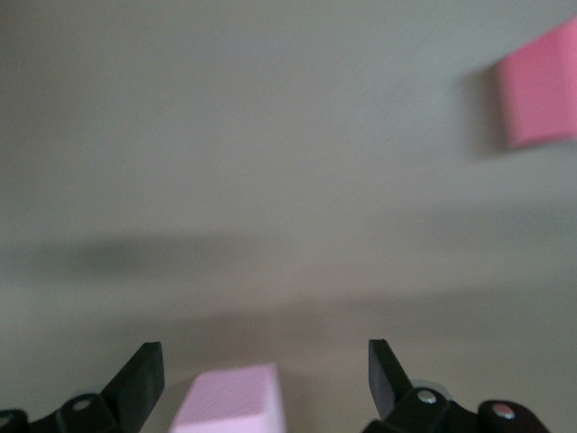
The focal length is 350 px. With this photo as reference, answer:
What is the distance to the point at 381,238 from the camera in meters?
0.253

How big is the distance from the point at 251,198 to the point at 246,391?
0.416 ft

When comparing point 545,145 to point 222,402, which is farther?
point 545,145

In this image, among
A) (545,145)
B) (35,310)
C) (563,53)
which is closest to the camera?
(563,53)

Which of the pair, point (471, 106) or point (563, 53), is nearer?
point (563, 53)

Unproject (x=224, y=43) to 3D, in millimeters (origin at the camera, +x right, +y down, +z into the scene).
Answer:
(-46, -119, 237)

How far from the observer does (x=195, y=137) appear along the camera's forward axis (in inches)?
9.62

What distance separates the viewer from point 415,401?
0.335 feet

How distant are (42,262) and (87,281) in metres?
0.036

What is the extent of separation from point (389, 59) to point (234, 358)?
0.241 m

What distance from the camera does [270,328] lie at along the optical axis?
0.851 ft

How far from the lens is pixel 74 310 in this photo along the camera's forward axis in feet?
0.860

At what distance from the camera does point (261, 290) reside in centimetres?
25.5

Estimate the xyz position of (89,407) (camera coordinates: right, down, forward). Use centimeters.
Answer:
(-5.9, 5.5, 10.1)

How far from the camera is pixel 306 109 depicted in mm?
243

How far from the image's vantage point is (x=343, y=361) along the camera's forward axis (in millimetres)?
265

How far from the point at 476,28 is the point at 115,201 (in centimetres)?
27.7

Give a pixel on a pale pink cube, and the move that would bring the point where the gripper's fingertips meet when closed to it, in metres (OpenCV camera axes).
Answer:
(232, 399), offset (-0.025, 0.051, 0.049)
